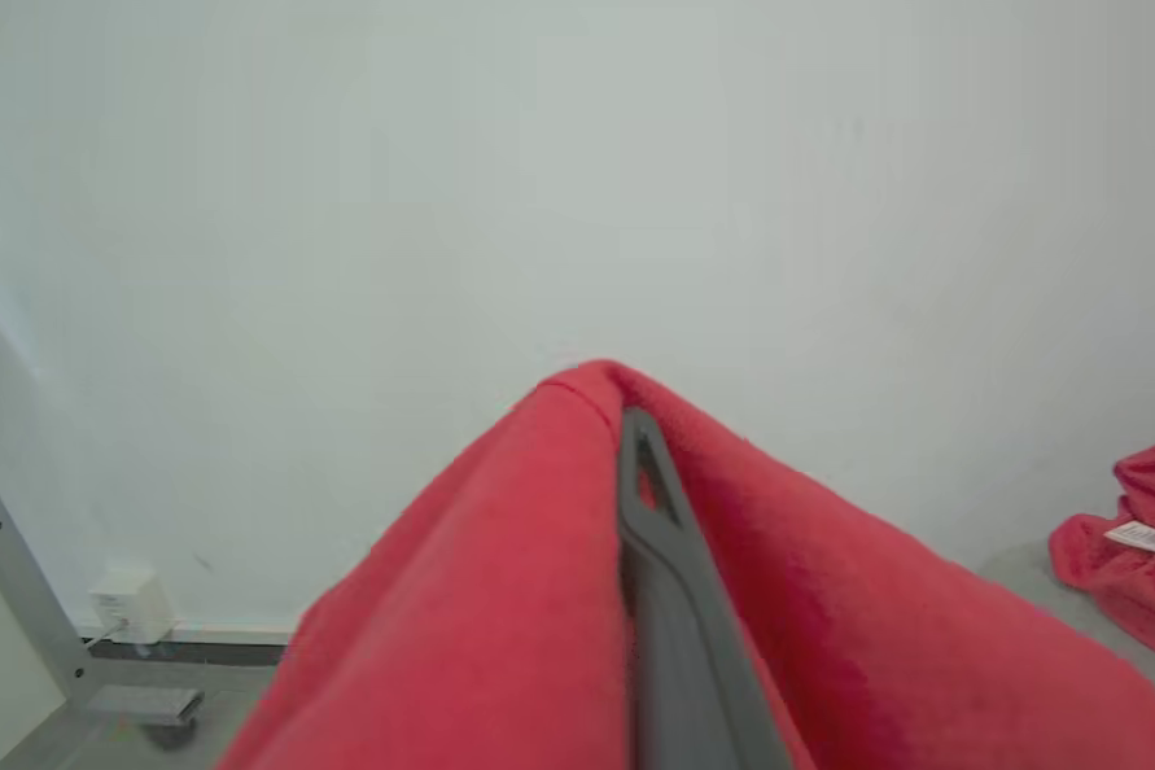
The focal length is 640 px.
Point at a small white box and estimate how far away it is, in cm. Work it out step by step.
Pixel: (127, 598)
Opposite edges: (114, 569), (149, 643)
Apparent span = √((149 - 114)² + (643 - 569)²) = 82 px
Real span ≈ 11.8 cm
Distance from the camera = focal length × real span / apparent span = 640 × 11.8 / 82 = 92.1 cm
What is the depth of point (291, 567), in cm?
83.6
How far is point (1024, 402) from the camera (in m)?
0.579
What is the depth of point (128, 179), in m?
0.673
